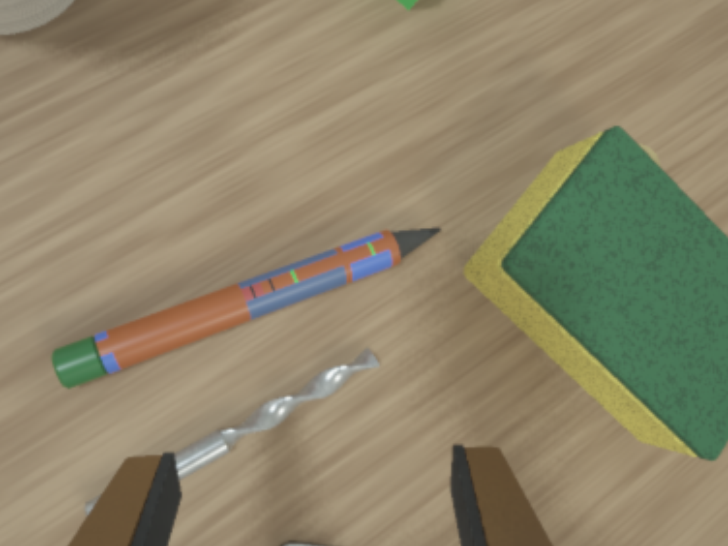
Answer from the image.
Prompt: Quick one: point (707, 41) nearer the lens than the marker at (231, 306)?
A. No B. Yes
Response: A.

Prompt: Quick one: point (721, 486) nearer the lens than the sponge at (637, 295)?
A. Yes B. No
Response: B.

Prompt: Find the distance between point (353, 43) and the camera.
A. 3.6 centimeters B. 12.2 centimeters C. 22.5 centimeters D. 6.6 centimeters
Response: C.

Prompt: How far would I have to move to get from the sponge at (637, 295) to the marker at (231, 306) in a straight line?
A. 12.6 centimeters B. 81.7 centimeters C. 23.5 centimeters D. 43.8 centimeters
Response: A.

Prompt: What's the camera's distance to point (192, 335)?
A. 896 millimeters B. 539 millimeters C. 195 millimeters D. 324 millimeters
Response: C.

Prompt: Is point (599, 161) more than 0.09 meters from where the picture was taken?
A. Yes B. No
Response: A.

